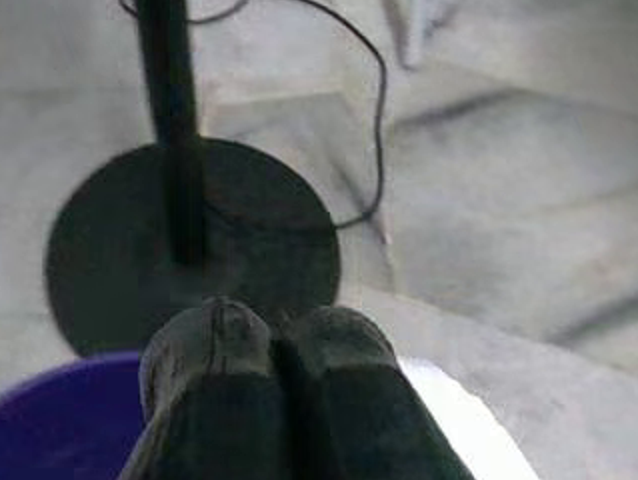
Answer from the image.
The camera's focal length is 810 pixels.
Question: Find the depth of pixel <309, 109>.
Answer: 89.2 cm.

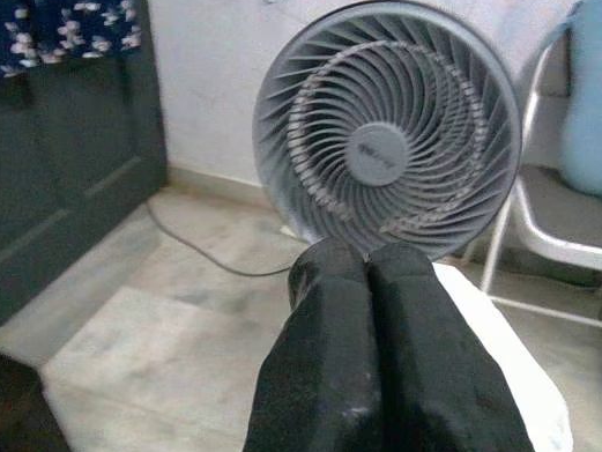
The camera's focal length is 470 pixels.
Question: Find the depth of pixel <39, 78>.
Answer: 102.7 cm.

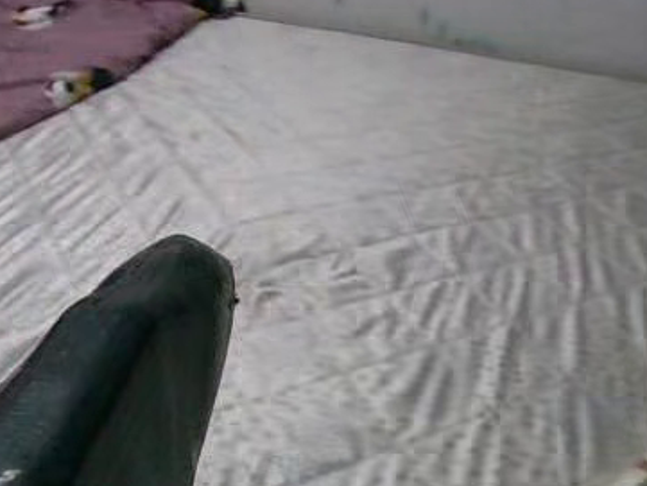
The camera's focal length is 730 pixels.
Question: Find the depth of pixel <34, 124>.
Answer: 110.8 cm.

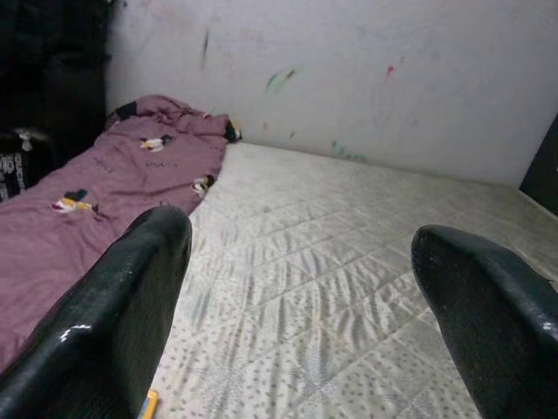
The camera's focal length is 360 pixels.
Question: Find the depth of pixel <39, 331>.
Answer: 5.7 cm.

